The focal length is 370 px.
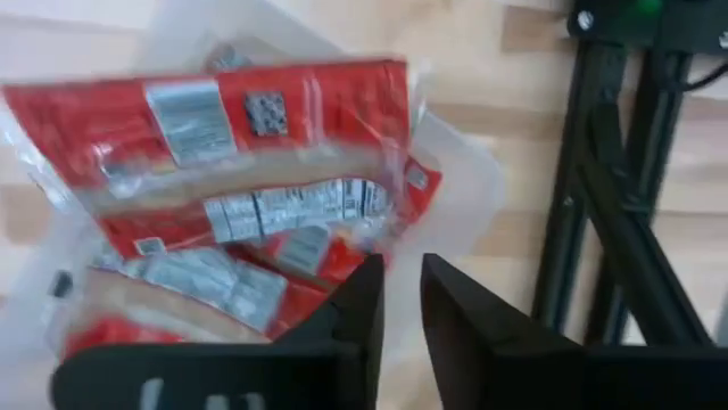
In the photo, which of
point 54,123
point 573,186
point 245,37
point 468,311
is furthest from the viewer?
point 573,186

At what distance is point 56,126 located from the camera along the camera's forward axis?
13.8 cm

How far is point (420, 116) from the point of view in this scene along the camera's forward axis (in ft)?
0.805

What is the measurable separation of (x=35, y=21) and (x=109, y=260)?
13.5 cm

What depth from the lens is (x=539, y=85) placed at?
258mm

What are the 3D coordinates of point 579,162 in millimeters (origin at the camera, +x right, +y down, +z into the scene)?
(154, -32, 263)

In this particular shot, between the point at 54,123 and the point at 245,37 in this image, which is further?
the point at 245,37

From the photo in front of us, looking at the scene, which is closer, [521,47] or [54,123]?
[54,123]

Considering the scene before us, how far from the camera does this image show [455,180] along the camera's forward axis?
263 millimetres

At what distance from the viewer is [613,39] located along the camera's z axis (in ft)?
0.762

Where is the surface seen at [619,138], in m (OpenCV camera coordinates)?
(0.176, -0.047, 0.253)

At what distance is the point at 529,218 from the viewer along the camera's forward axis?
0.283 metres

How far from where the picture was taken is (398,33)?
0.732 ft

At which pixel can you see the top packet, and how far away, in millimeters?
(229, 149), 157 millimeters

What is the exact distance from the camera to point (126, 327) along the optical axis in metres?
0.213

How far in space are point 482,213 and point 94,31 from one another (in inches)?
10.48

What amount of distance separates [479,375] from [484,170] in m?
0.220

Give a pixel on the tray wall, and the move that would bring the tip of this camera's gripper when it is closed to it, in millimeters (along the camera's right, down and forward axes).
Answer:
(478, 194), offset (72, -27, 160)

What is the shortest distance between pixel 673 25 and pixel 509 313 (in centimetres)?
26.0
